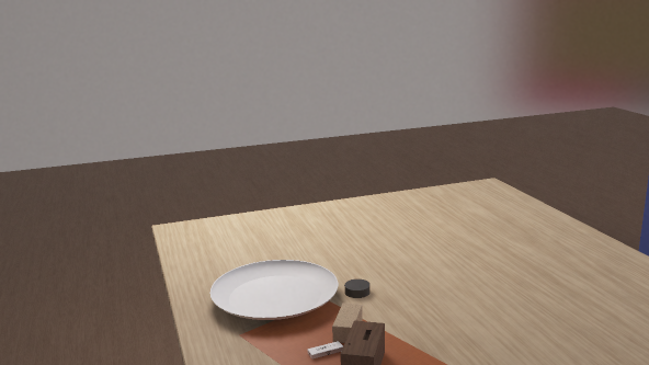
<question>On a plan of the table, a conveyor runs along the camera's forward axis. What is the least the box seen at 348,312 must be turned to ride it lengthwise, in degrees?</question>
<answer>14°</answer>
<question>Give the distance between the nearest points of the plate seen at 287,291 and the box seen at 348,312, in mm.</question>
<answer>36 mm</answer>
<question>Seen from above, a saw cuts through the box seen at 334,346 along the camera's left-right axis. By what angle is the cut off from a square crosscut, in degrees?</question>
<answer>68°</answer>
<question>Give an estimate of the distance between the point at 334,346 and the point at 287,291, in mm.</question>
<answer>248 mm</answer>
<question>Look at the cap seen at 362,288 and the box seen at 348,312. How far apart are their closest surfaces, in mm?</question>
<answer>84 mm</answer>
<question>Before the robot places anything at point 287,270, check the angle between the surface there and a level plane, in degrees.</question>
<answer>26°</answer>
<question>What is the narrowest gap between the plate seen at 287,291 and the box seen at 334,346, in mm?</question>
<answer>96 mm</answer>
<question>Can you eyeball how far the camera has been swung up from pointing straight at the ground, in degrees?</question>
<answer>72°</answer>
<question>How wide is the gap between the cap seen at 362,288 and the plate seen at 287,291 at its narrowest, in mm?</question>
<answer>17 mm</answer>
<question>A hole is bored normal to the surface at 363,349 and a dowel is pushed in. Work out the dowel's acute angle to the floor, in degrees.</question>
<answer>90°</answer>
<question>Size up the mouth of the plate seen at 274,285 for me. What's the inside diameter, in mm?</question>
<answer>256 mm</answer>
